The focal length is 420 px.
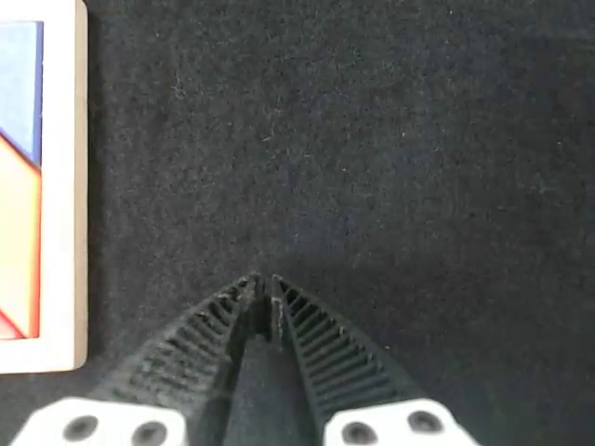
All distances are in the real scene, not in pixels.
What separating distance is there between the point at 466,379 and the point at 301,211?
76 millimetres

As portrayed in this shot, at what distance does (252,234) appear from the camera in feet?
0.45

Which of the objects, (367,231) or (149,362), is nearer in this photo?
(149,362)

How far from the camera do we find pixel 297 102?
138 millimetres

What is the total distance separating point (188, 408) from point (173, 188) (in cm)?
7.7

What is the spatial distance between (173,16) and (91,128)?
1.83 inches

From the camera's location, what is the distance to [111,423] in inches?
2.86

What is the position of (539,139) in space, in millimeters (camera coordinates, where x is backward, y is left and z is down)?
(-142, -83, -26)

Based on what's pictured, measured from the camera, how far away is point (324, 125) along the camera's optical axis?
138 mm

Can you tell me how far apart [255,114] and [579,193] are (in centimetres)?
11.1

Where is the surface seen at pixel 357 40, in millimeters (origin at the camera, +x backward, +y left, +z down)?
(-139, -21, -58)

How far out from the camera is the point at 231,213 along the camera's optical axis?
0.448ft

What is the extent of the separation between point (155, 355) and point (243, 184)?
62 millimetres

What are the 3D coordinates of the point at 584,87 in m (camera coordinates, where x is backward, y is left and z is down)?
(-0.142, -0.098, -0.043)

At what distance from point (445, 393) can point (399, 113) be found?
0.300ft

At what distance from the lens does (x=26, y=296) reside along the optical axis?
130 millimetres

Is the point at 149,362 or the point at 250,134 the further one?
the point at 250,134

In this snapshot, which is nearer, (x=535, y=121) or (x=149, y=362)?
(x=149, y=362)

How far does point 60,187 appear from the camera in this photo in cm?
13.4

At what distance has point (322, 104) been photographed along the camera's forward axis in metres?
0.14

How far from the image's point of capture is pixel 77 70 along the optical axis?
13.8 centimetres
